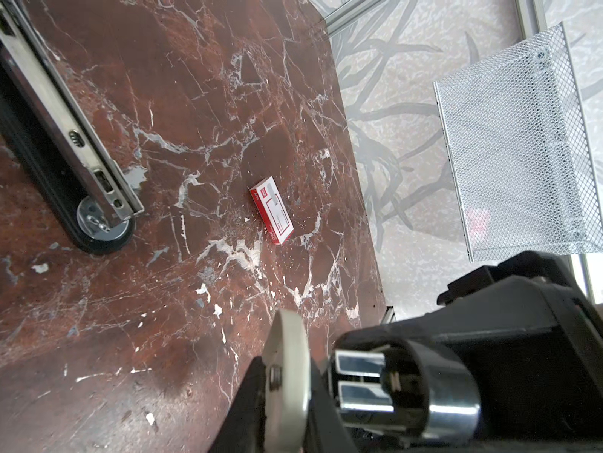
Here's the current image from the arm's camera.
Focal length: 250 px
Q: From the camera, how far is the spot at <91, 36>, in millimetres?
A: 169mm
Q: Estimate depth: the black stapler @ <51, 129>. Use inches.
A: 4.8in
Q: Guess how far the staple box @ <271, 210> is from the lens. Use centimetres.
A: 30.3cm
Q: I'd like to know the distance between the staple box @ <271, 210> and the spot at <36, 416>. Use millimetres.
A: 235mm
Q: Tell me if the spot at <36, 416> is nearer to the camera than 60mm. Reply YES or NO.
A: NO
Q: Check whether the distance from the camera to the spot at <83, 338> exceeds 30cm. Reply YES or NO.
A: NO
